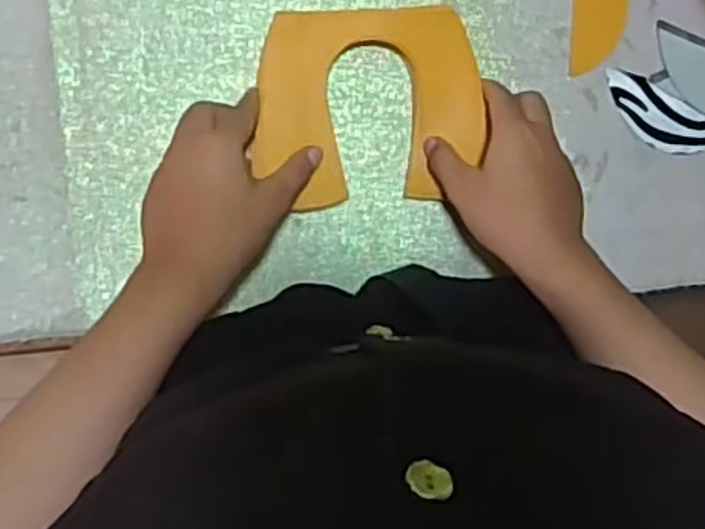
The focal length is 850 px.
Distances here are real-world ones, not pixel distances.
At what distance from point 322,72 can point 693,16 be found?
267mm

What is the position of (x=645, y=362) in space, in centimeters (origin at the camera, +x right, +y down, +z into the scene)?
(15.6, 5.1, 44.3)

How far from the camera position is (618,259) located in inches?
23.10

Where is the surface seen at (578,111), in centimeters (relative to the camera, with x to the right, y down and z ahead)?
(15.8, -10.6, 57.2)

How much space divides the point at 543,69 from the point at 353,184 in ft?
0.503

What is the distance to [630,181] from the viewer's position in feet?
1.906

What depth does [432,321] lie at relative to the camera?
1.458ft

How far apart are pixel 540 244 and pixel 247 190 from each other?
0.167 m

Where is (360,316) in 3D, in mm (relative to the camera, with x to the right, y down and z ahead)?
(6, 27, 464)

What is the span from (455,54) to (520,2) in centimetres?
6.8

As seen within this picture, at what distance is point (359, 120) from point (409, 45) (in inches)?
2.37

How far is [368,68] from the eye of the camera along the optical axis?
0.555 m

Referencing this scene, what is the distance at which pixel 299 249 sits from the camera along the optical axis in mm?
568

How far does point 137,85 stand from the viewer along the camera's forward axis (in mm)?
552

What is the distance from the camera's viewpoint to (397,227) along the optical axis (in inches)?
22.62

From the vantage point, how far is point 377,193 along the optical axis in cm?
57.0

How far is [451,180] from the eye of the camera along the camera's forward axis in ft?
1.683
